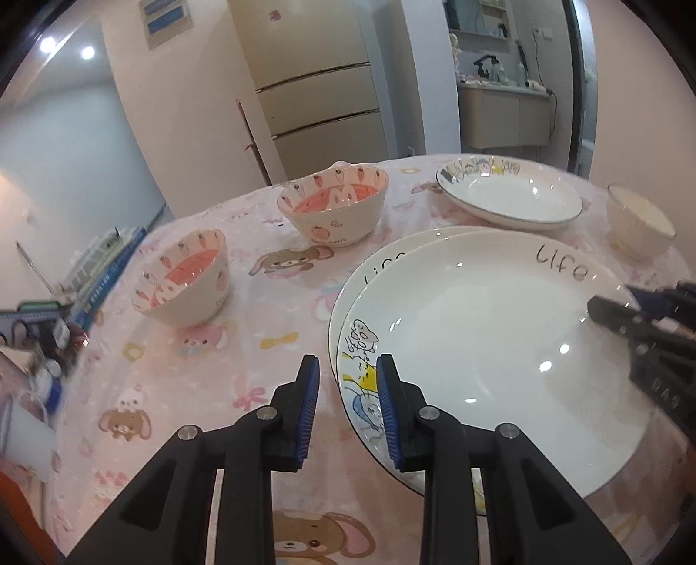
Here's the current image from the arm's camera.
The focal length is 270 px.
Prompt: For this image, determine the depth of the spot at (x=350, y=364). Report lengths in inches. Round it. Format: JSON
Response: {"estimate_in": 5}

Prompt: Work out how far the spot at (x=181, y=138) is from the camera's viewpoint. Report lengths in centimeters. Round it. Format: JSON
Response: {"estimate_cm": 125}

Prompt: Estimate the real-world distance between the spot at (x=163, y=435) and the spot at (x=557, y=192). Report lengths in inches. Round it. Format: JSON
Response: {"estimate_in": 21}

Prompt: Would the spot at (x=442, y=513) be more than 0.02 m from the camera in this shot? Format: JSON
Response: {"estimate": true}

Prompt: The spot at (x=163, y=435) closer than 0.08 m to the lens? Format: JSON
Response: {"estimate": false}

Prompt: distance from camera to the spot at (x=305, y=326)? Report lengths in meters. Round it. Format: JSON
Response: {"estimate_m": 0.22}

